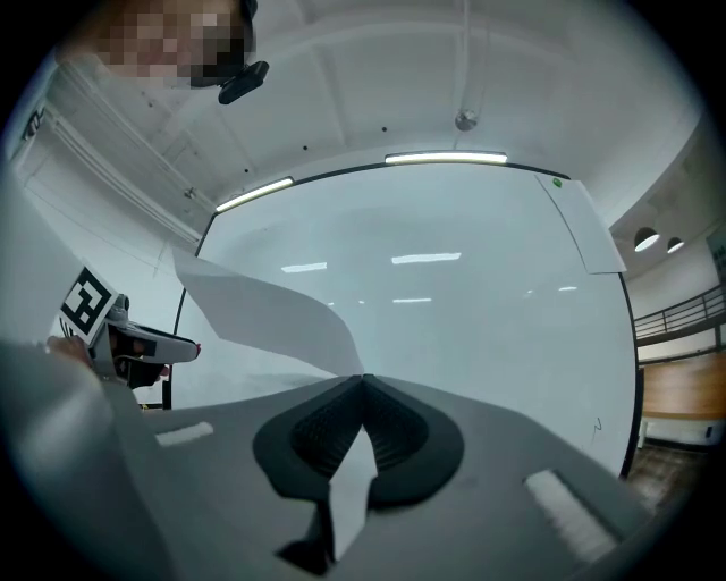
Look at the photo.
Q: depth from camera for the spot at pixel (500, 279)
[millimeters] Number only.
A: 231
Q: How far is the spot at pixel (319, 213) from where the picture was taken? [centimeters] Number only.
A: 34.8
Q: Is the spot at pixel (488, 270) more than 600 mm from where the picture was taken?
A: No.
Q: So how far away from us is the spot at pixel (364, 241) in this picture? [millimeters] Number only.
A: 300
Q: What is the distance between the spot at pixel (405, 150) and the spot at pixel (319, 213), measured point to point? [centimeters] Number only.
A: 224.3
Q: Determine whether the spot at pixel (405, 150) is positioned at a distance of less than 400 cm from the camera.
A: Yes.
